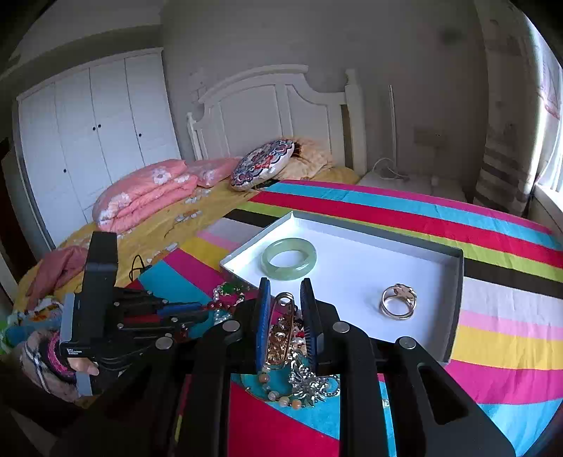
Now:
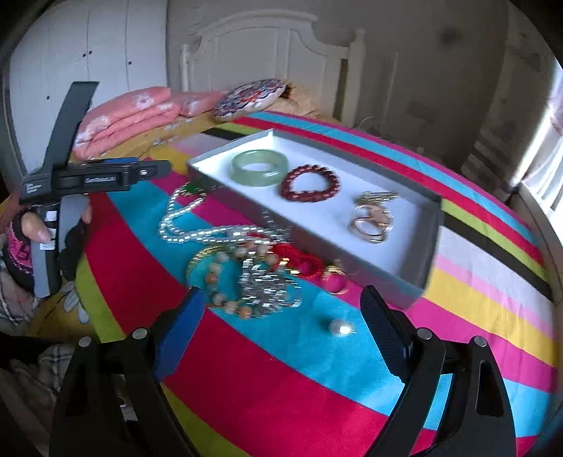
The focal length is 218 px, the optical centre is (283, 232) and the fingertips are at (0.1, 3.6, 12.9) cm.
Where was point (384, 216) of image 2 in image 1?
[410, 293]
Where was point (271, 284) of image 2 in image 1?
[316, 380]
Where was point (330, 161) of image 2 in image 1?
[353, 237]
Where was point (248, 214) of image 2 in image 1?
[287, 313]
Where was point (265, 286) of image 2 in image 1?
[311, 382]
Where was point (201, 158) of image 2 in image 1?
[233, 256]
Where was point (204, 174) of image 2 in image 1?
[239, 277]
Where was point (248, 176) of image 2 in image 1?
[281, 273]
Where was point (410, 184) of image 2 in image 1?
[431, 245]
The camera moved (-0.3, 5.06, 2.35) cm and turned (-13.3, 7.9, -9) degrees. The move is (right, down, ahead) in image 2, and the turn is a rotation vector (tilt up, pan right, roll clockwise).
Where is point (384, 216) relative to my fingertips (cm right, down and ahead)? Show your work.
Same point in image 1: (410, 293)
Lens distortion: too large to triangulate
Depth by eye ≈ 19.9 cm
Right of the camera ≈ 10.1 cm
Down from the camera ≈ -1.6 cm
From the fingertips = (right, down, depth) − fingertips = (10.1, -1.6, 19.9) − (0.1, 3.6, 12.9) = (10.0, -5.2, 7.0) cm
Would the fingertips close on that exact spot? no
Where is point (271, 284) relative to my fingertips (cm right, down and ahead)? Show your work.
Same point in image 1: (316, 380)
Lens distortion: too large to triangulate
Depth by eye ≈ 15.6 cm
Right of the camera = (x − centre x) × depth ÷ focal length = (271 − 283) × 15.6 ÷ 218 = -0.9 cm
Down from the camera = (y − centre y) × depth ÷ focal length = (284 − 232) × 15.6 ÷ 218 = 3.7 cm
From the fingertips = (right, down, depth) − fingertips = (-0.9, 3.7, 15.6) − (0.1, 3.6, 12.9) = (-1.0, 0.1, 2.7) cm
Would the fingertips close on that exact spot? no
